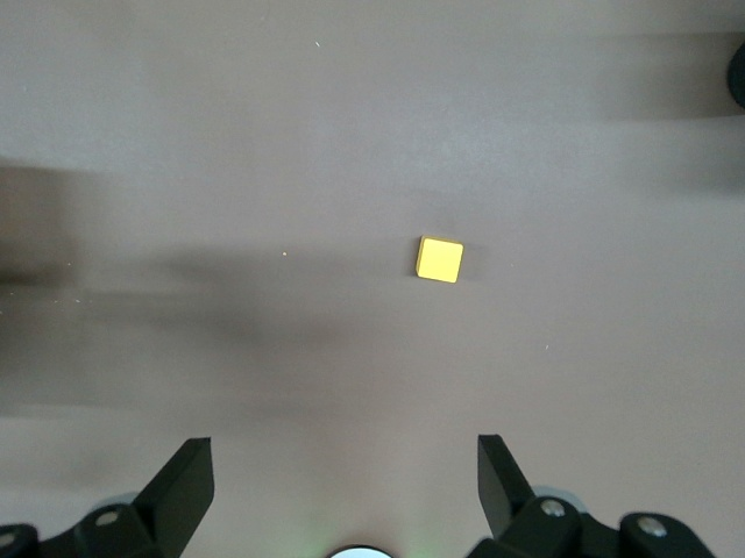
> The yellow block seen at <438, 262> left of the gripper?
No
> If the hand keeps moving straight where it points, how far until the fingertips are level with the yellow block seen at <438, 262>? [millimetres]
Roughly 414 mm.
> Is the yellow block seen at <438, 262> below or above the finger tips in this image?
Above.
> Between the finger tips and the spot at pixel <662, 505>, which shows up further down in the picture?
The spot at pixel <662, 505>.
